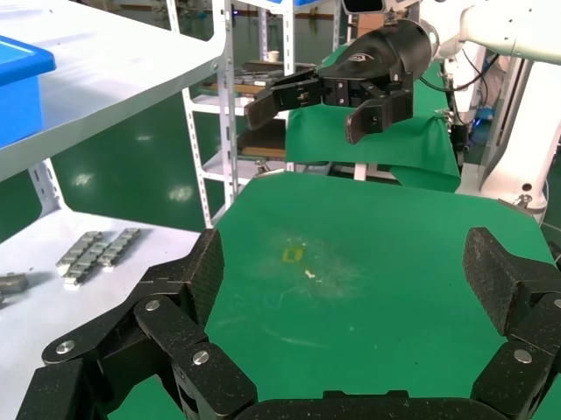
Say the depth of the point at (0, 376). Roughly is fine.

51 cm

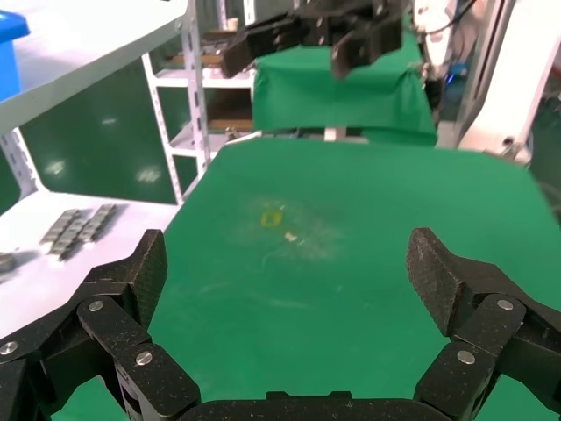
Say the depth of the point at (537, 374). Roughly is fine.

10 cm

